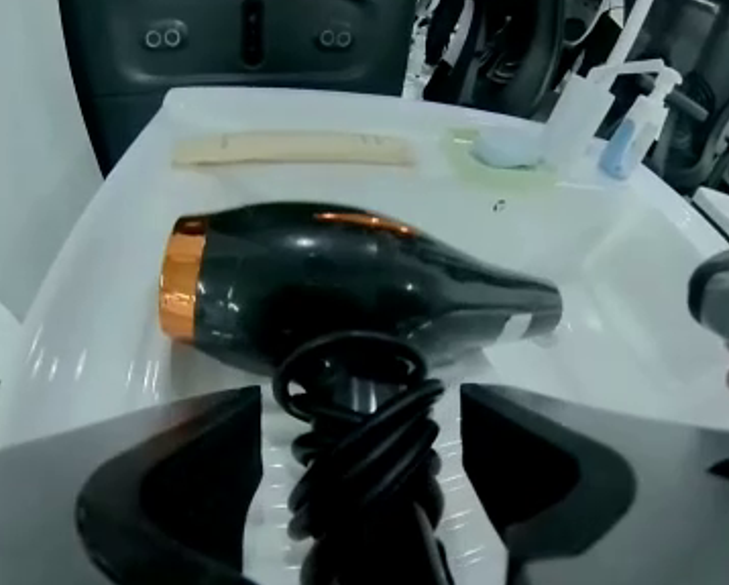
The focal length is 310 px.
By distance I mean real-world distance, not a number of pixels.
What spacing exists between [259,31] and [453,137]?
0.971 ft

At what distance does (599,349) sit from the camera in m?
0.376

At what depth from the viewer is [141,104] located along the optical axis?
32.1cm

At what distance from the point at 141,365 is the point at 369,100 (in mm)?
313

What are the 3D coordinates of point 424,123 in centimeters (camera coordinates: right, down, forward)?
(6.6, -18.2, 29.7)

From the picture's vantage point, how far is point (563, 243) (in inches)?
15.49

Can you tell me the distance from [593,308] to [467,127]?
13.34 inches

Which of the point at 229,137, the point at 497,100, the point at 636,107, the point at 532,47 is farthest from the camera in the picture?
the point at 497,100

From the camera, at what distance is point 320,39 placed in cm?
34.0

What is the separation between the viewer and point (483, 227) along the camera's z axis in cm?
33.4

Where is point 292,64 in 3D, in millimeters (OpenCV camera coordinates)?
(-106, -321, 355)

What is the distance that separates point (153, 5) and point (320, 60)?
242 mm

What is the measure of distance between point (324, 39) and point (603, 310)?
587mm

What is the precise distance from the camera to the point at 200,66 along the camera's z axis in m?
0.313

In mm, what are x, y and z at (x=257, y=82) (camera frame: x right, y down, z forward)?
(-155, -293, 358)

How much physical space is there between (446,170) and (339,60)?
27.3cm

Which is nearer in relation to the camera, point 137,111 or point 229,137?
point 229,137

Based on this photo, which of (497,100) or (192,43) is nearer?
(192,43)

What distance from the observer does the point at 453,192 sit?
0.288 metres

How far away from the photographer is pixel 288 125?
0.820ft

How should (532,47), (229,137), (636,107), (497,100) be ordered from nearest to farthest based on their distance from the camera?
(229,137)
(636,107)
(532,47)
(497,100)

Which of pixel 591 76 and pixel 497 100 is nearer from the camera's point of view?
pixel 591 76

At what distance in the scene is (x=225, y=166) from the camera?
212mm
